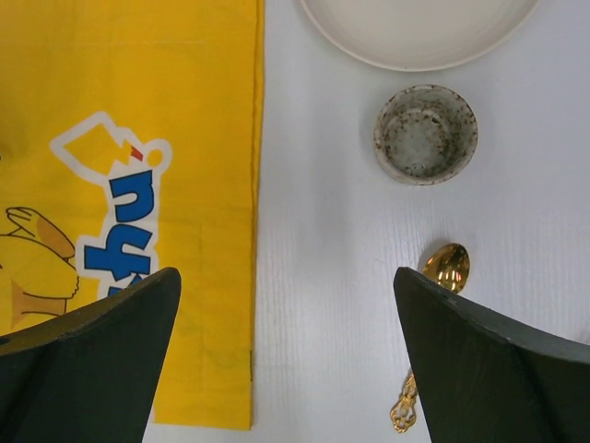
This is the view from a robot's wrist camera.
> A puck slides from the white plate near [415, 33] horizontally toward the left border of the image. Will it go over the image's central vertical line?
yes
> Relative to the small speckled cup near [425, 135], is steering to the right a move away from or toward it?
toward
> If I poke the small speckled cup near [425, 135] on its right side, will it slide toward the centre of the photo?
yes
